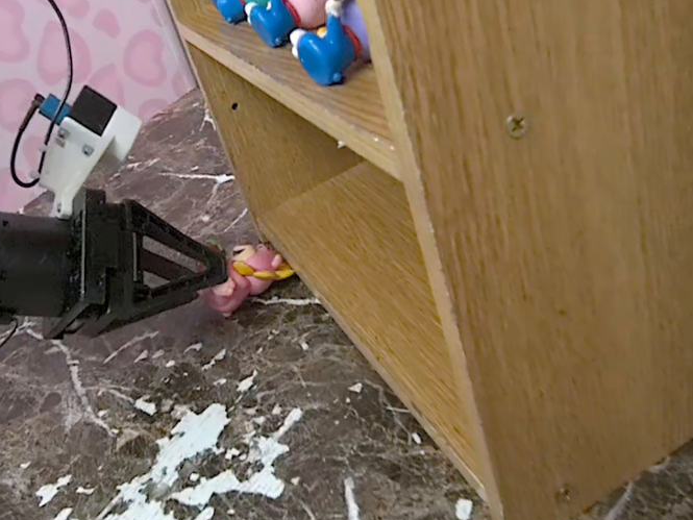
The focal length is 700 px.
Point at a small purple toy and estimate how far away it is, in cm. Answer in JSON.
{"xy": [328, 48], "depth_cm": 25.5}
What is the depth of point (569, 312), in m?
0.238
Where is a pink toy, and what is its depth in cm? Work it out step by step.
Position in the image: (258, 265)
Edge pixels: (204, 299), (277, 253)
Size in the image = √((277 - 204)² + (299 - 253)²) = 86 px
True size ≈ 5.9 cm
Depth = focal length · true size / size in the image = 700 · 5.9 / 86 = 48.0 cm
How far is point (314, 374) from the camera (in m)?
0.409
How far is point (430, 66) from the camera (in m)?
0.186
